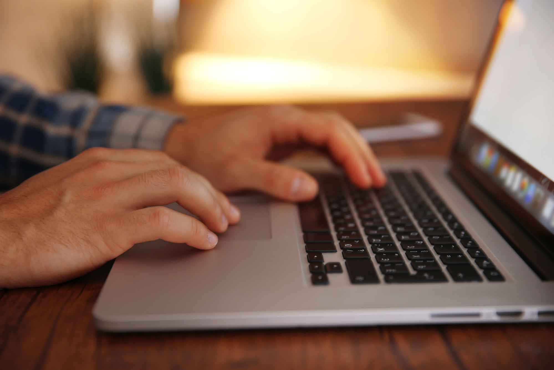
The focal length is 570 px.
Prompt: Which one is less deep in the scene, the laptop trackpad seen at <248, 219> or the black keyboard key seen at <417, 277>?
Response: the black keyboard key

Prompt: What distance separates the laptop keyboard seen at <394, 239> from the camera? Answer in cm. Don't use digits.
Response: thirty-five centimetres

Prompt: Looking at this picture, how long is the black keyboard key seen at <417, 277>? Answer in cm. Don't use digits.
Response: three centimetres

